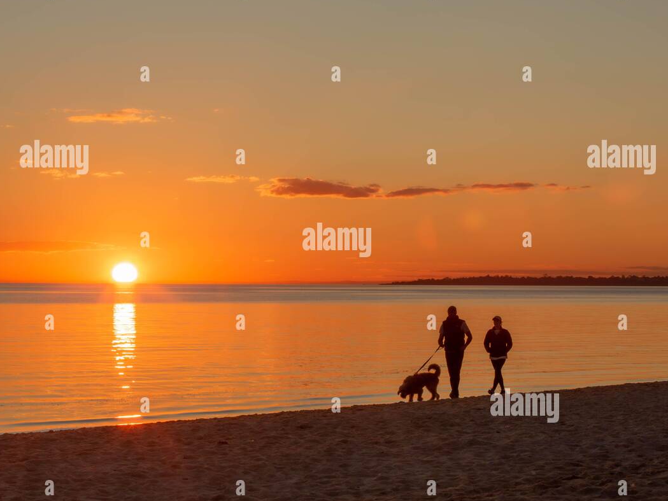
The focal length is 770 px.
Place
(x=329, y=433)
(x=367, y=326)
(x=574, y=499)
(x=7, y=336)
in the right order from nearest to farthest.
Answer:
(x=574, y=499) → (x=329, y=433) → (x=7, y=336) → (x=367, y=326)

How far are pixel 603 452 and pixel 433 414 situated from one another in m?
4.70

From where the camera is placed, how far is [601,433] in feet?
45.8

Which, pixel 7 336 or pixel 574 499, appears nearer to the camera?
pixel 574 499

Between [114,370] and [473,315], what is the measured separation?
50956 mm

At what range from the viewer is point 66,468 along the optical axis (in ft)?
39.5

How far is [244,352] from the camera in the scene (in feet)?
117

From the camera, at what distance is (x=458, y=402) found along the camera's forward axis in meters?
18.3

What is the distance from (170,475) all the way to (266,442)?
2.62 meters

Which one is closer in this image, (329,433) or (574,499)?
(574,499)

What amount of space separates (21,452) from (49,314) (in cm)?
6293

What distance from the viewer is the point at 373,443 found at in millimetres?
13874

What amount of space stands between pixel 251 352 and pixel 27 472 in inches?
929

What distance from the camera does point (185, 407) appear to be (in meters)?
20.5

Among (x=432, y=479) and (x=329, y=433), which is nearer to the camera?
(x=432, y=479)

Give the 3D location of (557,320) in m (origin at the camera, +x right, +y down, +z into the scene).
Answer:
(18.76, 5.89, 64.36)

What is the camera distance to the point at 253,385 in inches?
977

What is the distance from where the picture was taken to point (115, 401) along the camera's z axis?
70.4 feet

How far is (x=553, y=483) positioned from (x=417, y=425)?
4.99 meters

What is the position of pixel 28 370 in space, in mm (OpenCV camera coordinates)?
(-11192, 4397, 28158)

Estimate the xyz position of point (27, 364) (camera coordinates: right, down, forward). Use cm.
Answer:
(-1201, 446, 3003)

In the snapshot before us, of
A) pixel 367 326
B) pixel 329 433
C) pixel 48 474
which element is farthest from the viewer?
pixel 367 326

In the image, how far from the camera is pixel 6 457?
41.8ft
